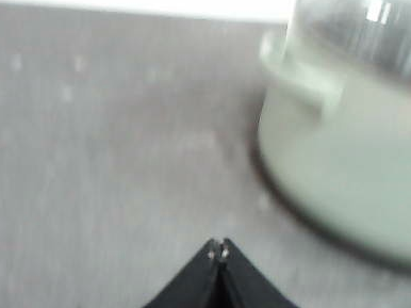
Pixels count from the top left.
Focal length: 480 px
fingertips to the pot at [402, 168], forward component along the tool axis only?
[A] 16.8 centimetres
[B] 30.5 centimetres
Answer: A
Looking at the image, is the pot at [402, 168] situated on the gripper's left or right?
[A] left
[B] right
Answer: B
